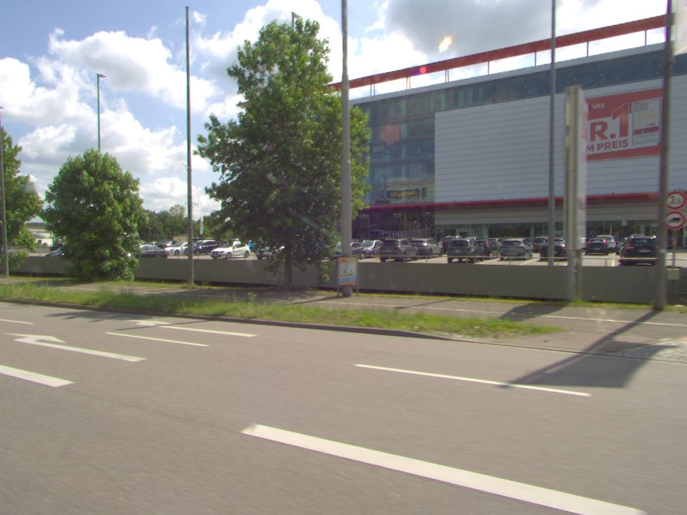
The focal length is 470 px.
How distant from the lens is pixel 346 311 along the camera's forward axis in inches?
464

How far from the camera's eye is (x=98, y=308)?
48.2 feet

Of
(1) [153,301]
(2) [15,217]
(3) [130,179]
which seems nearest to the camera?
(1) [153,301]

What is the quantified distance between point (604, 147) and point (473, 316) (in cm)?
6408

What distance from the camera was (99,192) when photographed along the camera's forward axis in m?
23.4

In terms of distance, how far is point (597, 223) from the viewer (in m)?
65.5

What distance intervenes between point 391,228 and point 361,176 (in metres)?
59.7

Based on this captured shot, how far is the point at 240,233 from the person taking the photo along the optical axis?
1715 cm

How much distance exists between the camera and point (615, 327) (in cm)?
1004

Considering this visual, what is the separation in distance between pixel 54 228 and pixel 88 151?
4380mm

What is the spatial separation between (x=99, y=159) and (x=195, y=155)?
9405 millimetres

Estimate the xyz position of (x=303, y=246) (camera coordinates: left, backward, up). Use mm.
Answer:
(1485, -17221, 398)

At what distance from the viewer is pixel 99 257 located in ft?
78.6

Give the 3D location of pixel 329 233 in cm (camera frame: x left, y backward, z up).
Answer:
(60, -1975, 97)

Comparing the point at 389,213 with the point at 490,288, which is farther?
the point at 389,213

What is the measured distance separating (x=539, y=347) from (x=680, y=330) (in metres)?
3.37

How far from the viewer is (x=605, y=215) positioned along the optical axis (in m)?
64.5

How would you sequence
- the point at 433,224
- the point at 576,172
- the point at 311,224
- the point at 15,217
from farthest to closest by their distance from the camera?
the point at 433,224
the point at 15,217
the point at 311,224
the point at 576,172

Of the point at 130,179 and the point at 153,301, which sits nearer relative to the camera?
the point at 153,301

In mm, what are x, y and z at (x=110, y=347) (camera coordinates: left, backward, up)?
(4171, -8284, -1550)

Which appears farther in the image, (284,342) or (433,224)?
(433,224)

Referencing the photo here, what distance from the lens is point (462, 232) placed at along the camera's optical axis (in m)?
74.3

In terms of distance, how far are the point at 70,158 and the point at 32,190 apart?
1084 cm
